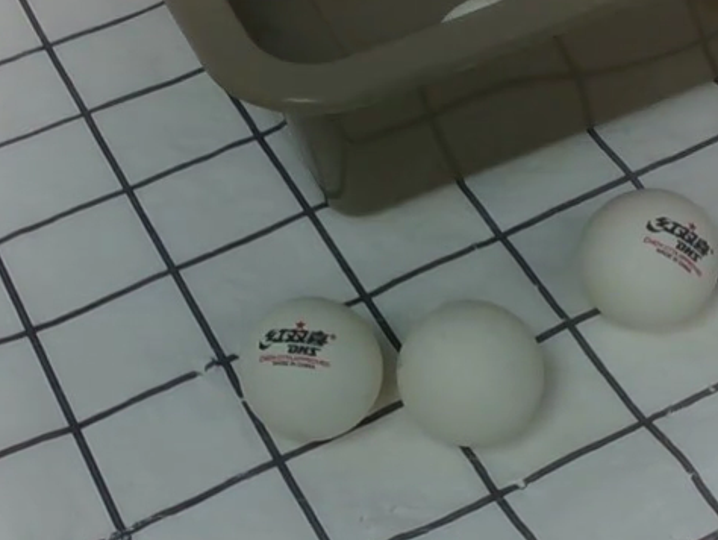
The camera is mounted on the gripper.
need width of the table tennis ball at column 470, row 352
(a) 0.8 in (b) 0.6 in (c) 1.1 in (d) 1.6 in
(d) 1.6 in
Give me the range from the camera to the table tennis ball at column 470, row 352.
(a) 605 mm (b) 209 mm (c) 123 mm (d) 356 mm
(d) 356 mm
